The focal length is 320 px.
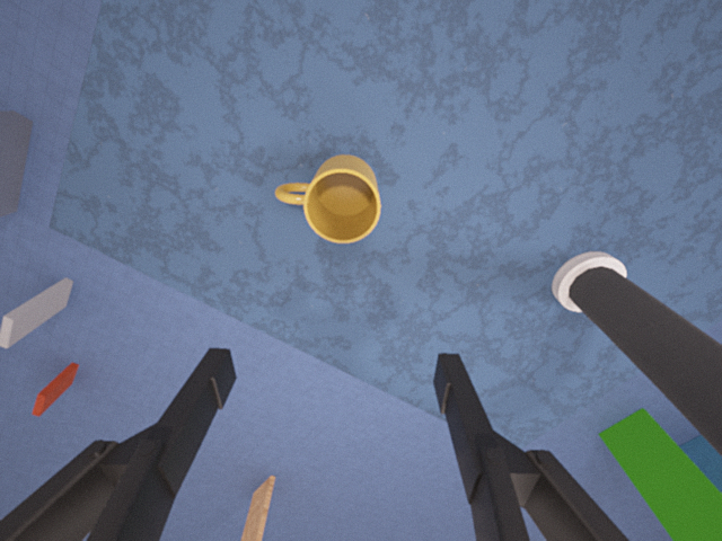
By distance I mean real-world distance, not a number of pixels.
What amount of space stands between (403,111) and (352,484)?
2720mm

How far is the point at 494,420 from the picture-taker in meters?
0.613

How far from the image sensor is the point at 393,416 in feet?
6.598

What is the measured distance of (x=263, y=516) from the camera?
82.72 inches

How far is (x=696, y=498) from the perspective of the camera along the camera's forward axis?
1.602 m

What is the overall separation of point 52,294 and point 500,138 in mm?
1879

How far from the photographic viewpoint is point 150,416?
200.4 cm

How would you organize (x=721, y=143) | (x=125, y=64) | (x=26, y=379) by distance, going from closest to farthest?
1. (x=125, y=64)
2. (x=721, y=143)
3. (x=26, y=379)

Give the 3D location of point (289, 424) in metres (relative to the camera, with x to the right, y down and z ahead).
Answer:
(-0.464, 0.997, 2.046)

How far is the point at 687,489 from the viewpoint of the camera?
1.643 meters

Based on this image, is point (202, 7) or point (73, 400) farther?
point (73, 400)

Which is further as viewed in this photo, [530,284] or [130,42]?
[530,284]

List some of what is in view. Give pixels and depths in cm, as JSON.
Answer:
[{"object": "mug", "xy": [339, 198], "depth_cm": 39.6}]

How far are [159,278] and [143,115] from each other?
217 millimetres

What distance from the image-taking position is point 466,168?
1.253ft

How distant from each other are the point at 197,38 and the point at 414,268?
1.177ft

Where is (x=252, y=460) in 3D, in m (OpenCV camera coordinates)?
(-0.771, 1.347, 2.238)

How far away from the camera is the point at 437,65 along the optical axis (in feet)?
1.087
